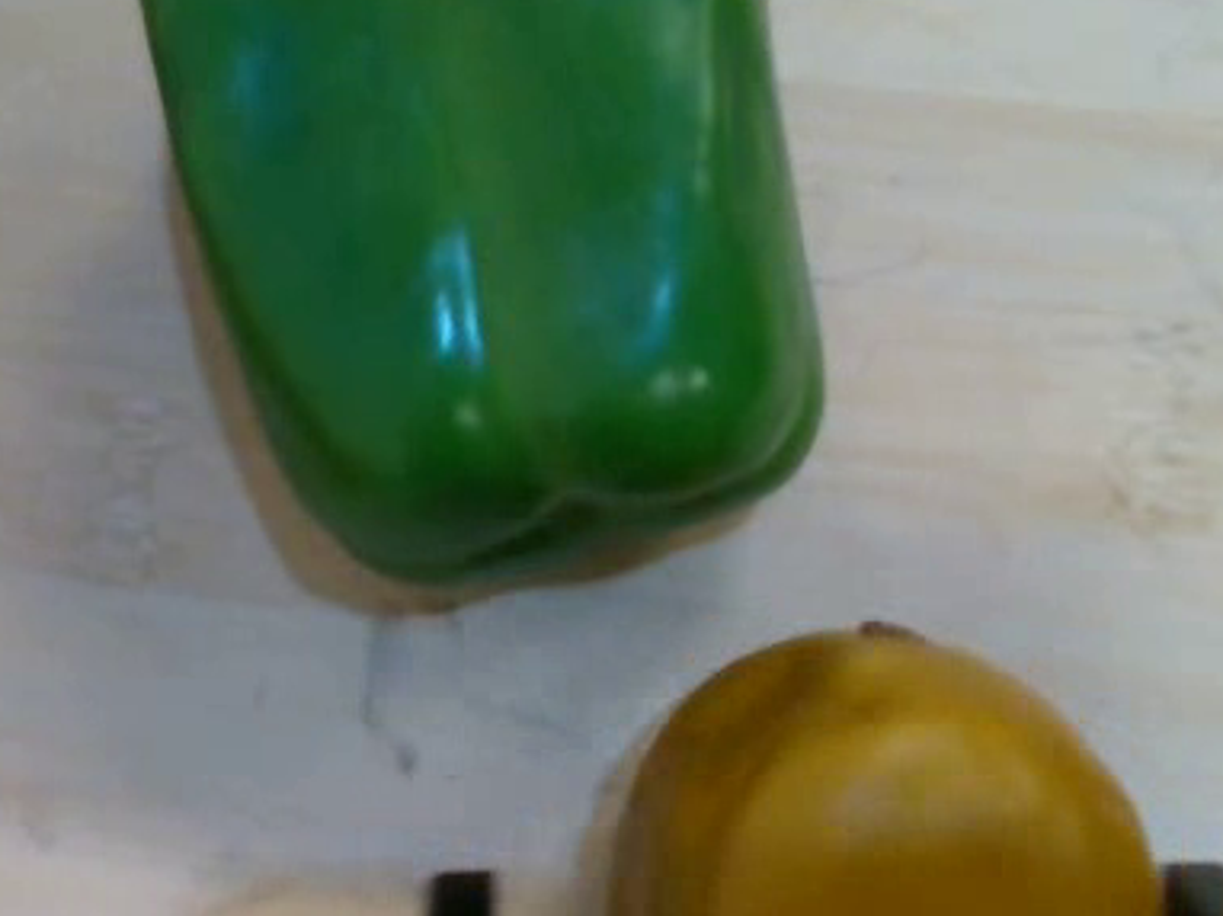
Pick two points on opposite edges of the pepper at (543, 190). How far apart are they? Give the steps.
Actual size: about 5.5 cm
Edge pixels: (195, 235), (786, 159)
Size in the image = sqrt((786 - 195)^2 + (235 - 159)^2) = 596 px
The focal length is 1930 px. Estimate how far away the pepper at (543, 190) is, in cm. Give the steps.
Depth = focal length * actual size / size in the image = 1930 * 5.5 / 596 = 17.8 cm
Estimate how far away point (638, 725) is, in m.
0.23
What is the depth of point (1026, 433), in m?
0.22
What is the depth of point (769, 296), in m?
0.18
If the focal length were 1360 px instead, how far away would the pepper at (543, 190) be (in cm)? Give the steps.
Depth = focal length * actual size / size in the image = 1360 * 5.5 / 596 = 12.6 cm
